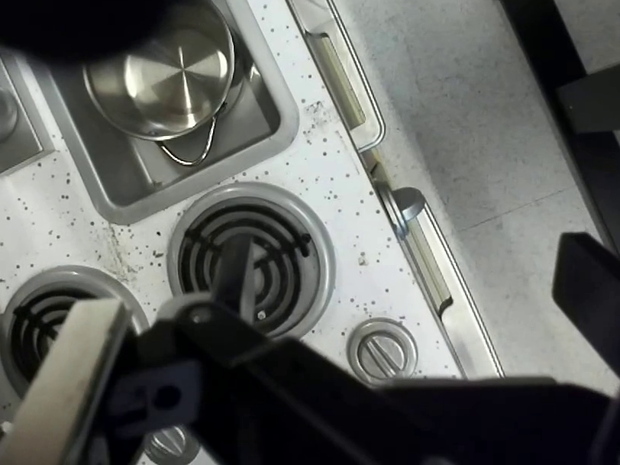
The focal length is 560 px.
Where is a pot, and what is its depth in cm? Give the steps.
Location: (179, 79)
Endpoints: (120, 130), (234, 49)
Size in the image = √((234 − 120)² + (130 − 49)²) = 140 px
Actual size ≈ 11.8 cm
Depth = focal length × actual size ÷ size in the image = 560 × 11.8 ÷ 140 = 47.2 cm
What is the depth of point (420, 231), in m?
0.543
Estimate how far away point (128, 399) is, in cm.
9.6
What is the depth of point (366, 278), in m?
0.429
